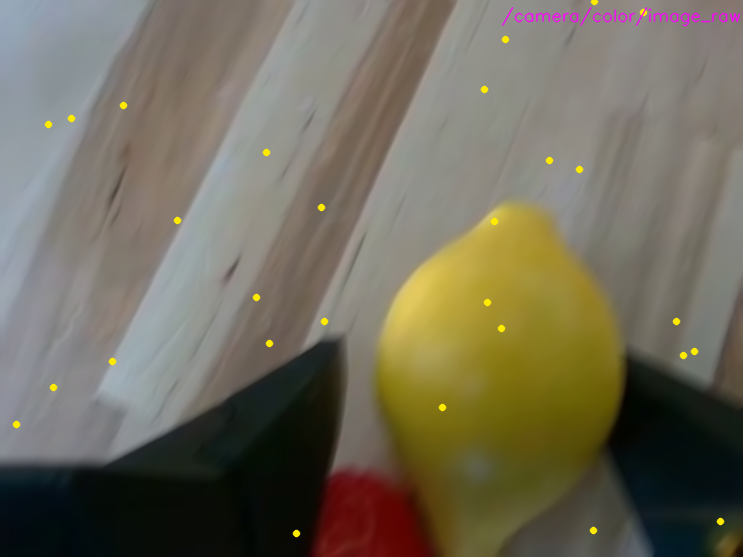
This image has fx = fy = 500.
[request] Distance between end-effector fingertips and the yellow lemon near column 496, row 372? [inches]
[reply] approx. 1.4 inches
